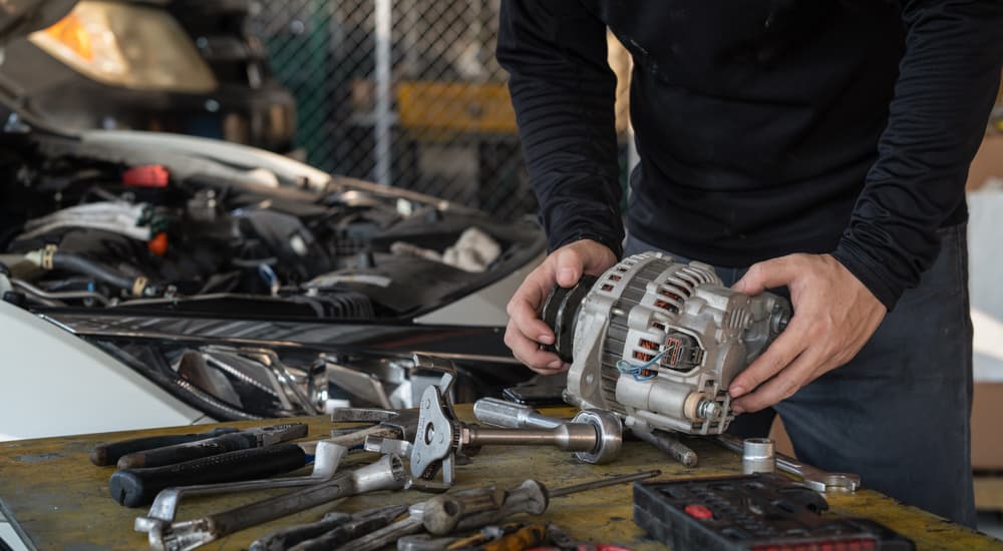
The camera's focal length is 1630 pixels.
[request] Could you estimate how far the engine component at x=660, y=341 is from the camera, in meters? Roughly is fine.
[reply] 1.5 metres.
[request] Which lies at the greater depth: the spot at pixel x=480, y=296 or the metal shaft at x=535, y=437?
[reply] The spot at pixel x=480, y=296.
[request] how far past the spot at pixel x=615, y=351 is the spot at pixel x=770, y=174, depth-wise
(in meters) Roughly is fine.
[reply] 0.2 metres.
[request] The combination wrench at x=803, y=470 — depth, in meters? Roughly is fine.
[reply] 1.5 metres.
[request] Camera distance of the spot at pixel x=940, y=334, in meters? Roughly is fine.
[reply] 1.7 metres.
[request] If you stretched a string from the combination wrench at x=803, y=470 straight to the spot at pixel x=615, y=351, how long would it be, in meters? Roughly is fine.
[reply] 0.2 metres.
[request] How far are the spot at pixel x=940, y=334 and the engine component at x=660, y=341 from each other, in meters? Roughly is fine.
[reply] 0.4 metres.
